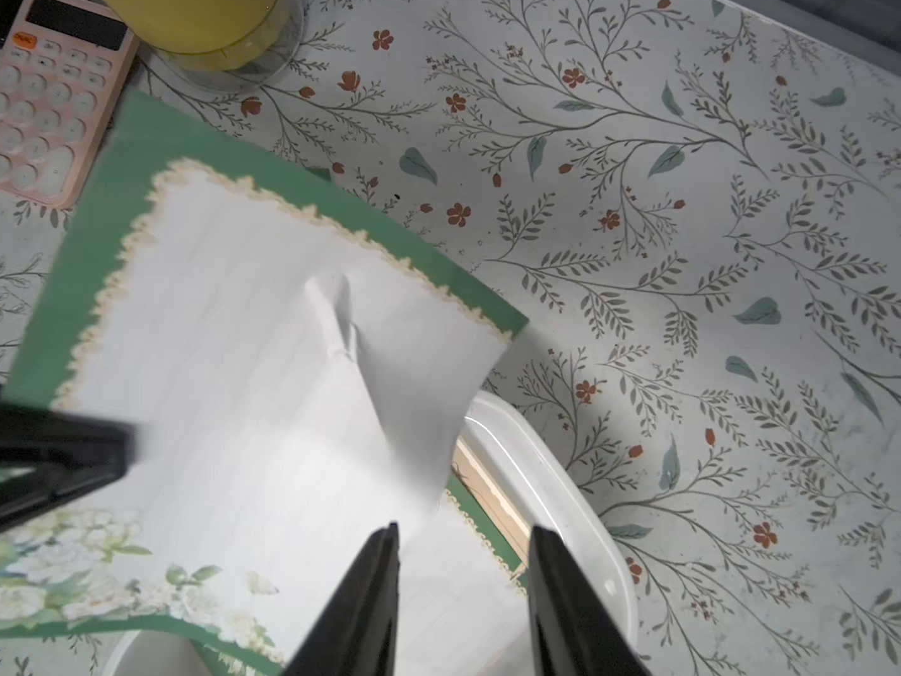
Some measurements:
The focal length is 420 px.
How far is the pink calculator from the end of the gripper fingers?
39.8 centimetres
